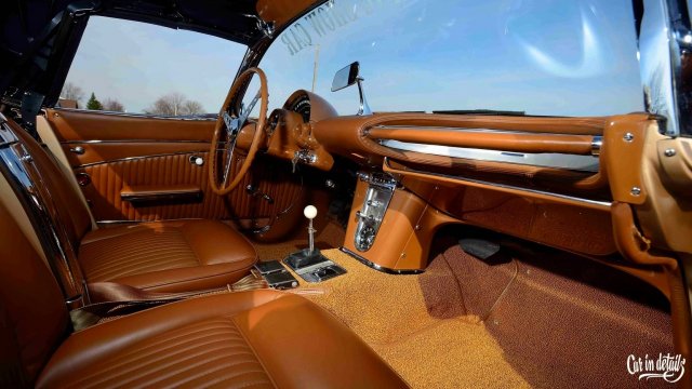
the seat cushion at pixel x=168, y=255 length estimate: 0.5 m
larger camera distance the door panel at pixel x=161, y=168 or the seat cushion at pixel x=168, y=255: The door panel
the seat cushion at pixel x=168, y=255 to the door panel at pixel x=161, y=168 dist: 0.7 m
